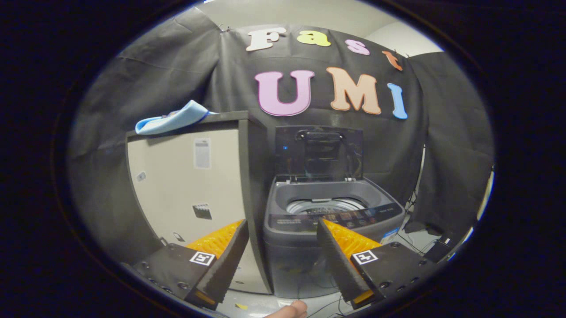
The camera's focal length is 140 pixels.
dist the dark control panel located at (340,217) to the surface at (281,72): 0.815 m
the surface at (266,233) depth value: 0.282 m
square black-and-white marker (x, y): (202,257)
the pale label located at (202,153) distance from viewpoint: 0.230 m
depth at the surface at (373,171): 0.759 m
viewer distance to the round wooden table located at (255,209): not found
